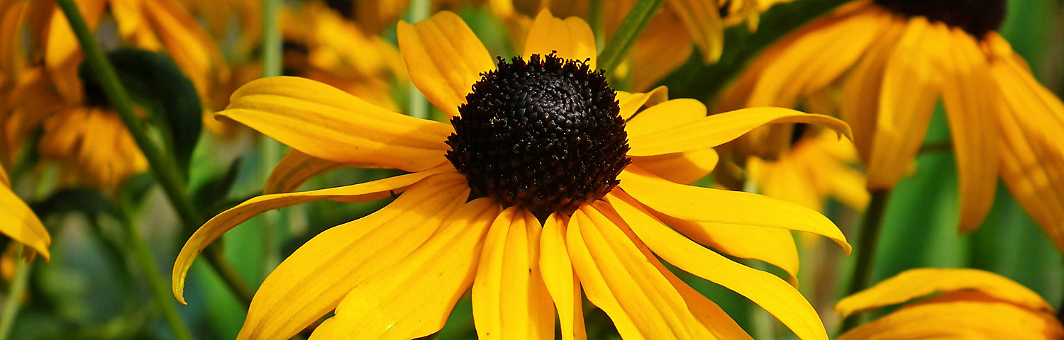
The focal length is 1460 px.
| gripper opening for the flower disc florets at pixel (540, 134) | 1.9 cm. |
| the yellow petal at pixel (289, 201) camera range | 14.0 cm. |
